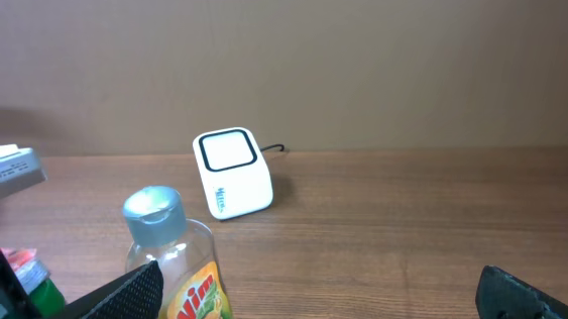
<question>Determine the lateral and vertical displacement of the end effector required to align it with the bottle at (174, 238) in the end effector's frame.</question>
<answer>Move 0.085 m to the left and 0.049 m down.</answer>
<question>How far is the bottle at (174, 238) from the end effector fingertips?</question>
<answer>About 0.128 m from the bottle at (174, 238).</answer>
